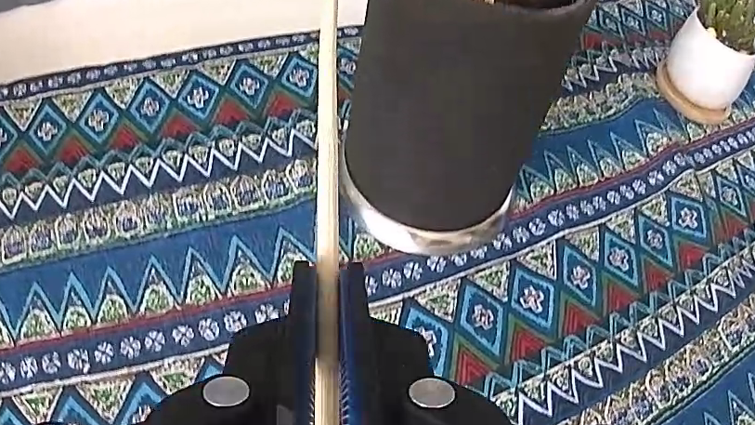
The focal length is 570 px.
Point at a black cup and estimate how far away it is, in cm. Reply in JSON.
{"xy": [464, 90], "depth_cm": 24.3}
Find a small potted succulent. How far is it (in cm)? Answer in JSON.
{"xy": [713, 53], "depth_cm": 38.3}
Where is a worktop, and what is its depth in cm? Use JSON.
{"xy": [27, 267], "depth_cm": 29.3}
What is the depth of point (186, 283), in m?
0.30
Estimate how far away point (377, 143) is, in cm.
29.6
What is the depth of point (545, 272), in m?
0.32
